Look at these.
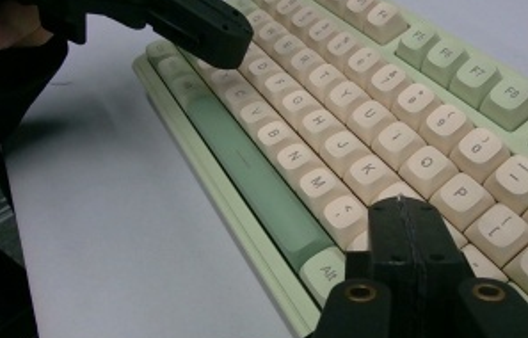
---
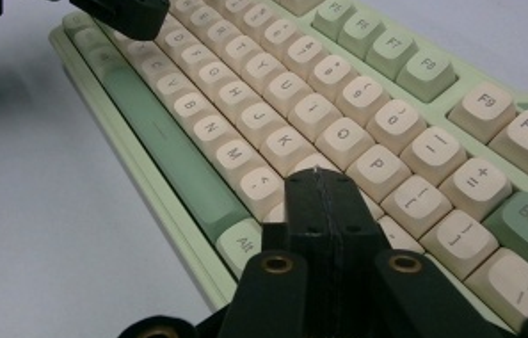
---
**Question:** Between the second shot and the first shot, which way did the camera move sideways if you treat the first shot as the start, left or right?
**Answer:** right

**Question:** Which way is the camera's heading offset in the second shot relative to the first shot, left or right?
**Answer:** right

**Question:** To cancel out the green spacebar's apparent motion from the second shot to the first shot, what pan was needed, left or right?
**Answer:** right

